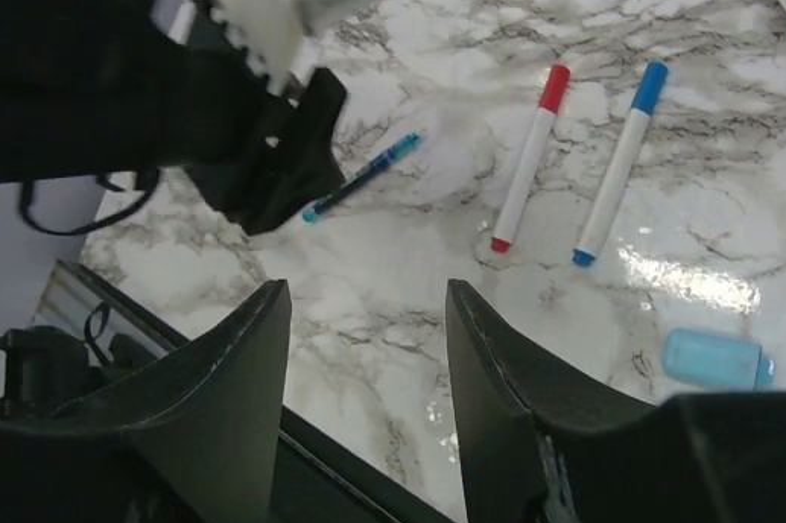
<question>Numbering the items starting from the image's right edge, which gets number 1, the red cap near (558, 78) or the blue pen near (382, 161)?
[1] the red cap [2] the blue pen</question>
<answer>[1] the red cap</answer>
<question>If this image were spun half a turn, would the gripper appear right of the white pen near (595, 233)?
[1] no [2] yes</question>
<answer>[2] yes</answer>
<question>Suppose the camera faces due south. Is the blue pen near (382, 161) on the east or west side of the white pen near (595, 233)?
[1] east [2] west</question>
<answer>[1] east</answer>
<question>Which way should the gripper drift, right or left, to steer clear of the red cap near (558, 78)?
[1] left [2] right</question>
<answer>[1] left</answer>
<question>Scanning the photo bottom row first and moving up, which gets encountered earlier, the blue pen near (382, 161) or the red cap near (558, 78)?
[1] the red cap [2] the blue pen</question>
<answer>[2] the blue pen</answer>
